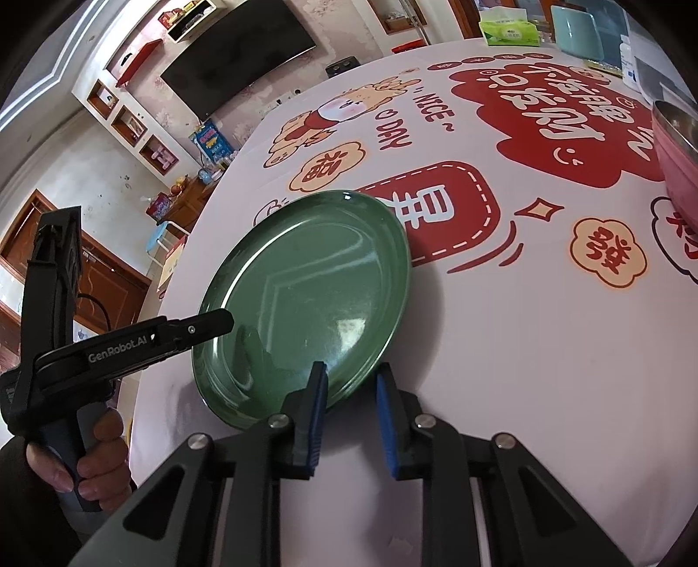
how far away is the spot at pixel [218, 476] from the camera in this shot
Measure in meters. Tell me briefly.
Its depth is about 0.055 metres.
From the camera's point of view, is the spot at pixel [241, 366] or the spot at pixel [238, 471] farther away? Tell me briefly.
The spot at pixel [241, 366] is further away.
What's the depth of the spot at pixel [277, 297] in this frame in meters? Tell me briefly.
Estimated at 0.182 metres.
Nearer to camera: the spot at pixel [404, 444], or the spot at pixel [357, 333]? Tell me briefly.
The spot at pixel [404, 444] sits closer.
